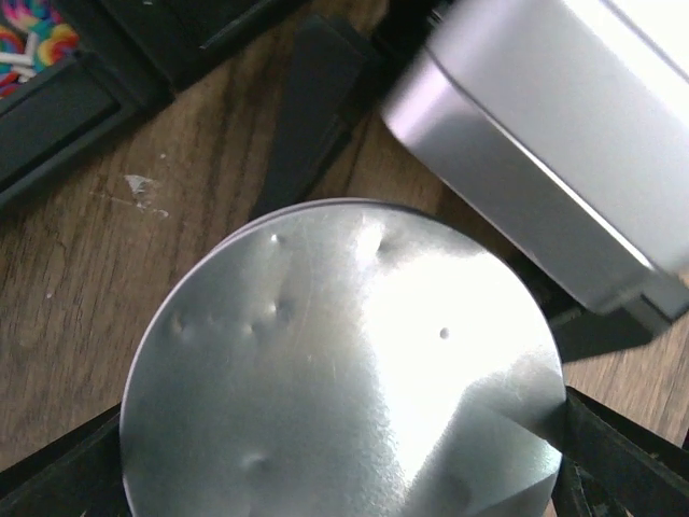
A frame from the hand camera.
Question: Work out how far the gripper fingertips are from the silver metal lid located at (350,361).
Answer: 26 millimetres

